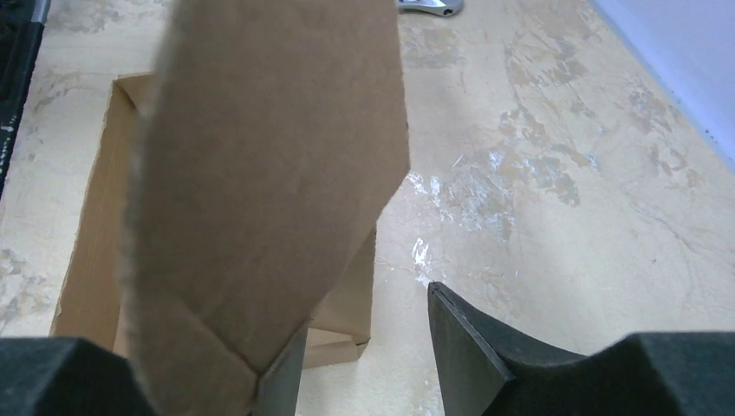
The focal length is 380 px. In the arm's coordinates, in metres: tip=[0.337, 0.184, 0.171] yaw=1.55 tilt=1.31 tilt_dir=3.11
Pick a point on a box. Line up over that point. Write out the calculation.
Box: at (87, 312)
Going straight down, the gripper lands at: (361, 330)
Offset right in the image ≈ -0.187 m
Offset up in the image ≈ 0.014 m
Image right, in the arm's axes = (cos(yaw), sin(yaw)) = (cos(1.55), sin(1.55)) = (0.021, 1.000)
Image up, in the arm's axes = (-sin(yaw), cos(yaw)) = (-1.000, 0.021)
Move = offset right * image right + offset up * image up = -0.187 * (0.021, 1.000) + 0.014 * (-1.000, 0.021) = (-0.018, -0.187) m
Goal = tip + move = (0.337, 0.184) + (-0.018, -0.187) = (0.319, -0.003) m
Distance to move = sqrt((-0.018)^2 + (-0.187)^2) = 0.188 m
Lined up to begin with (within 0.02 m)? 0.188 >= 0.02, so no
